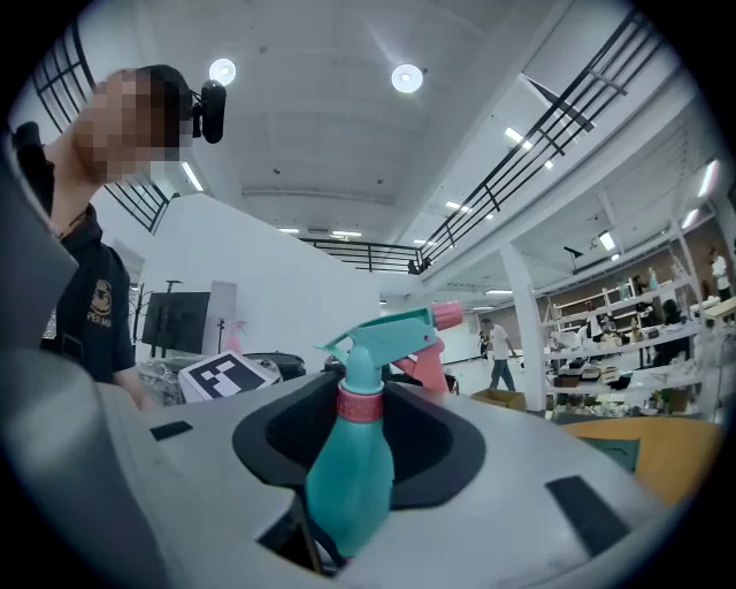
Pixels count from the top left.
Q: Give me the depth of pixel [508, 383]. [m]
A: I'd estimate 2.400 meters.
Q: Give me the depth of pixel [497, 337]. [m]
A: I'd estimate 2.683 meters.
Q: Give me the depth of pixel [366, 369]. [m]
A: I'd estimate 0.095 meters.
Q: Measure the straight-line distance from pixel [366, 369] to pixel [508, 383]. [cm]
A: Around 382.1 centimeters.
